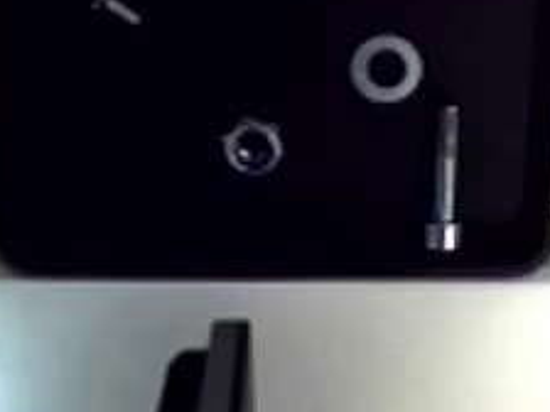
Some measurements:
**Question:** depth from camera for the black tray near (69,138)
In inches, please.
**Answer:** The range from the camera to the black tray near (69,138) is 12.5 in.

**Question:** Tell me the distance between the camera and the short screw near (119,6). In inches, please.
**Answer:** In this image, the depth of the short screw near (119,6) is roughly 11.8 in.

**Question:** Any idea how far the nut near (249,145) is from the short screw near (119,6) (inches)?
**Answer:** The distance from the nut near (249,145) to the short screw near (119,6) is 2.5 in.

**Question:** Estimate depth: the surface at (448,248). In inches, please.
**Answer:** The depth of the surface at (448,248) is 13.0 in.

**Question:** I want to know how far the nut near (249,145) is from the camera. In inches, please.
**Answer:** The nut near (249,145) is at a depth of 12.5 in.

